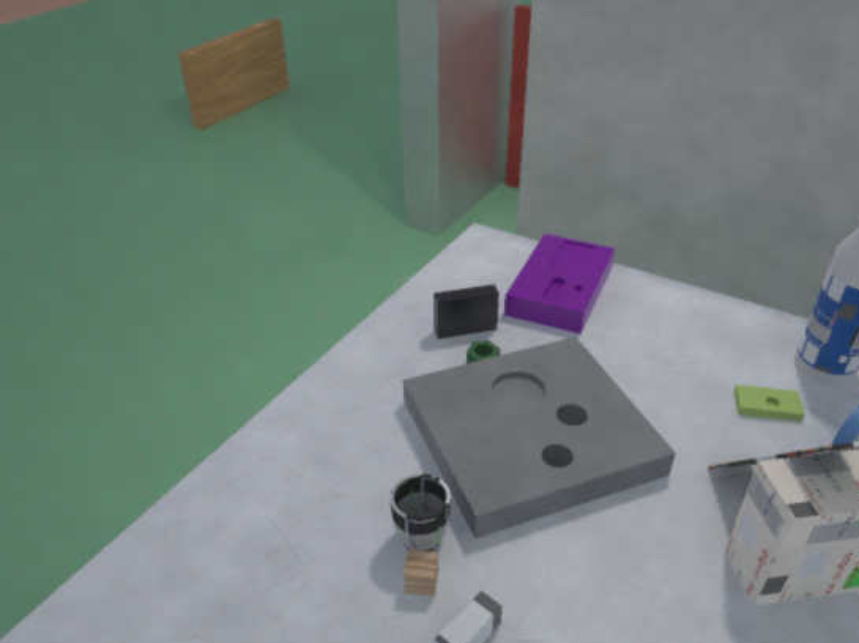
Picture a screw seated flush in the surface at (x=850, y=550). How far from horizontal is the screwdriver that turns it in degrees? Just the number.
0
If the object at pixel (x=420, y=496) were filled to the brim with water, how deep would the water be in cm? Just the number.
5
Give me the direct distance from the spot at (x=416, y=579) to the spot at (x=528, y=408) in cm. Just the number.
21
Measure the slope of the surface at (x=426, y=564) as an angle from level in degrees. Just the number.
1
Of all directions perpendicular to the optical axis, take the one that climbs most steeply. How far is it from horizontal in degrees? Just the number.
54
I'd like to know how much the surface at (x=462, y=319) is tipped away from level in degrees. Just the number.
90
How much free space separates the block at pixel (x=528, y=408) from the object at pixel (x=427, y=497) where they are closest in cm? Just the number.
2
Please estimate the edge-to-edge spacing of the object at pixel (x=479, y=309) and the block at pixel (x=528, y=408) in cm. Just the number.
8
